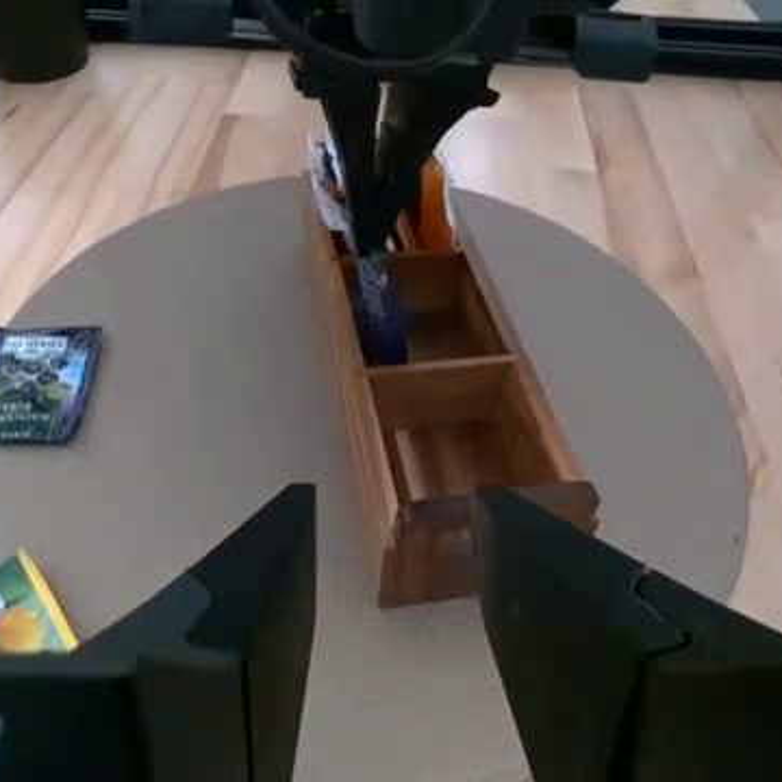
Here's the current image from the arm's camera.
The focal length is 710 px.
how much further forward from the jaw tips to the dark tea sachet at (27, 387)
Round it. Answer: Approx. 23cm.
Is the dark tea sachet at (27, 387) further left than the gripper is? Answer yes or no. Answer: Yes.
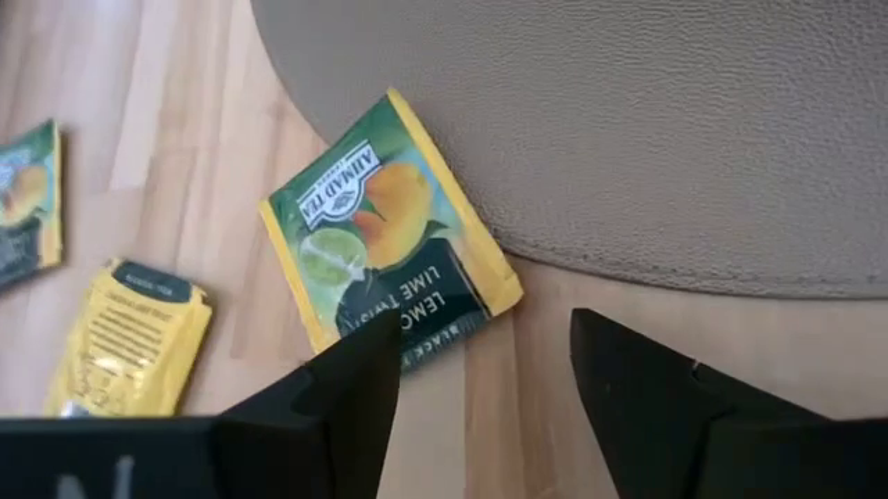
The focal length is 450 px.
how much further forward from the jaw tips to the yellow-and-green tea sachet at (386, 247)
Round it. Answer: Approx. 2cm.
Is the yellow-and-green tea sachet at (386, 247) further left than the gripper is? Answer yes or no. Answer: Yes.
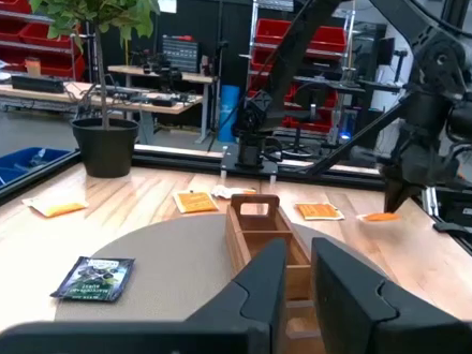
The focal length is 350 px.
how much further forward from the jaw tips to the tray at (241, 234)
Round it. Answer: Approx. 27cm.
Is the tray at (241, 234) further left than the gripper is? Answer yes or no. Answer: Yes.
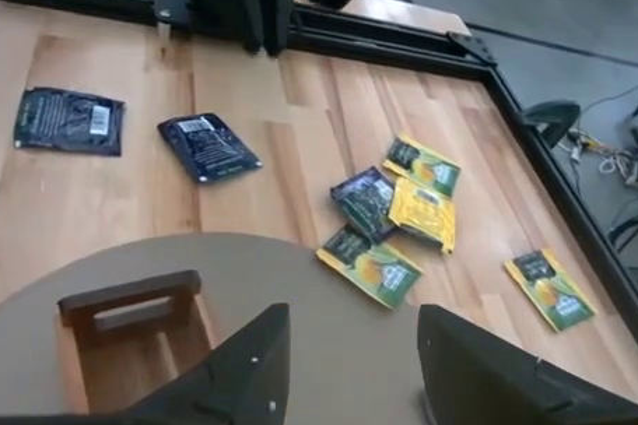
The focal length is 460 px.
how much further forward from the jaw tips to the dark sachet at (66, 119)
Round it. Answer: Approx. 28cm.
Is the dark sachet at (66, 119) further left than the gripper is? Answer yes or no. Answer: Yes.
